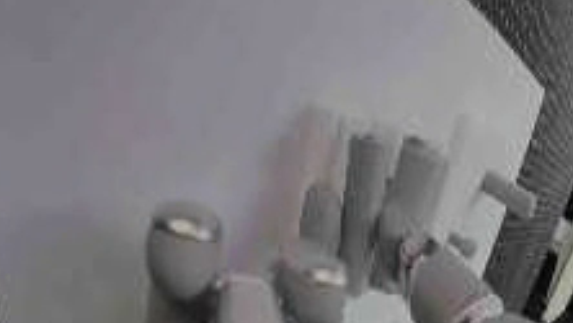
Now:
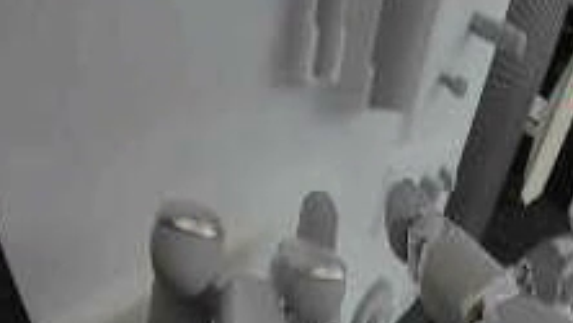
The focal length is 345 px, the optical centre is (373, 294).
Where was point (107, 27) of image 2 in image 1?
[118, 225]
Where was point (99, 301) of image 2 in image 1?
out of view
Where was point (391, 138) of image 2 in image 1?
[395, 298]
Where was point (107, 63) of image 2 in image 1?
[118, 254]
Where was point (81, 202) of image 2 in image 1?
out of view
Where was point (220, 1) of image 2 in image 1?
[223, 199]
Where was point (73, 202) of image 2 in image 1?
out of view
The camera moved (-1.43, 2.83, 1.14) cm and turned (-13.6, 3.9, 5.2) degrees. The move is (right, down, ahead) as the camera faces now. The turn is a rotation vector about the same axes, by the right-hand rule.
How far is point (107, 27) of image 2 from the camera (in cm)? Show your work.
Same point in image 1: (118, 225)
Lens distortion: too large to triangulate
Depth by eye ≈ 6.6 cm
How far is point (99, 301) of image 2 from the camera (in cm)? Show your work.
Same point in image 1: out of view, so can't triangulate
Depth by eye ≈ 10.0 cm
